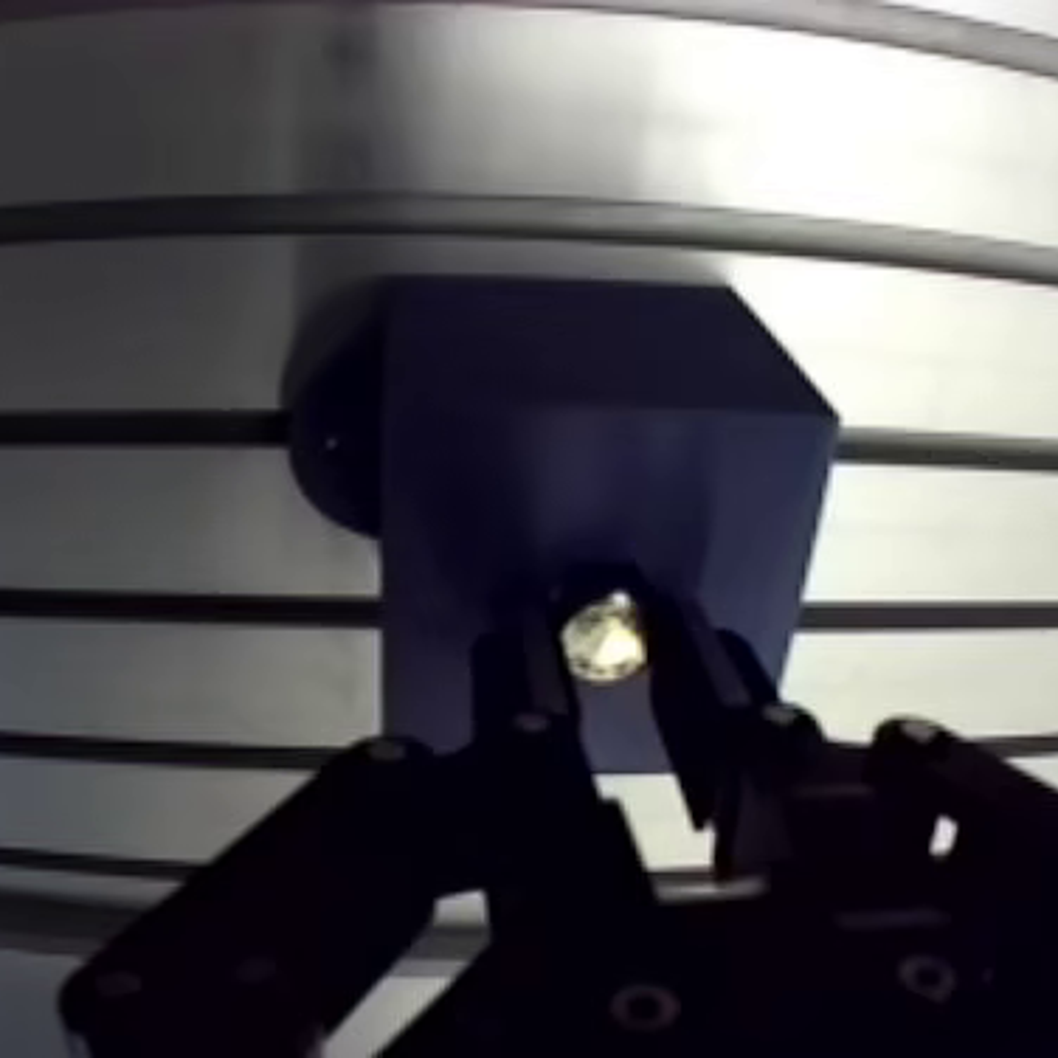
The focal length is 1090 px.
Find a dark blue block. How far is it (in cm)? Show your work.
Position in the image: (609, 423)
Opposite edges: (381, 513), (817, 513)
Apparent span = 817 − 381 = 436 px
Actual span ≈ 7.2 cm
Distance from the camera = focal length × actual span ÷ apparent span = 1090 × 7.2 ÷ 436 = 18.0 cm
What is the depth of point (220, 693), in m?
0.28
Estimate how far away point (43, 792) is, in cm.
30.4
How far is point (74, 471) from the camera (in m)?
0.25
